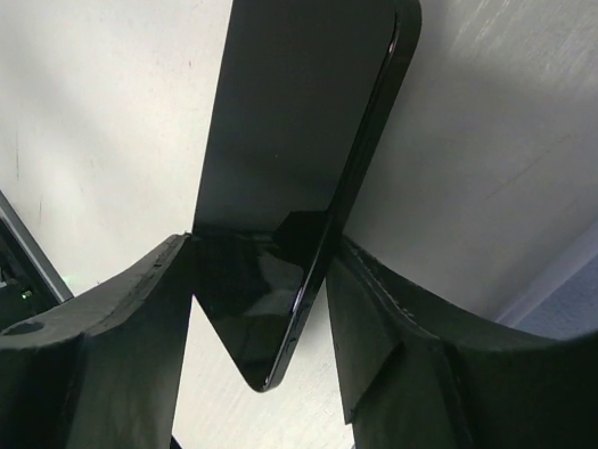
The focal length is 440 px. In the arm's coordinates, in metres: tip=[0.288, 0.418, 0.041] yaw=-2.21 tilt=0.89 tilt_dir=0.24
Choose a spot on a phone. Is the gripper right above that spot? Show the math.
Phone: at (324, 32)
Going straight down, the gripper lands at: (259, 242)
Offset right in the image ≈ 0.019 m
Offset up in the image ≈ 0.067 m
Image right, in the arm's axes = (cos(yaw), sin(yaw)) = (cos(-2.21), sin(-2.21)) = (-0.597, -0.803)
Image up, in the arm's axes = (-sin(yaw), cos(yaw)) = (0.803, -0.597)
Move = offset right × image right + offset up × image up = 0.019 × (-0.597, -0.803) + 0.067 × (0.803, -0.597) = (0.042, -0.055) m
Target = tip + move = (0.288, 0.418) + (0.042, -0.055) = (0.330, 0.363) m
Distance to move = √(0.042² + (-0.055)²) = 0.069 m
Lined up (within 0.02 m)? 0.069 ≥ 0.02, so no
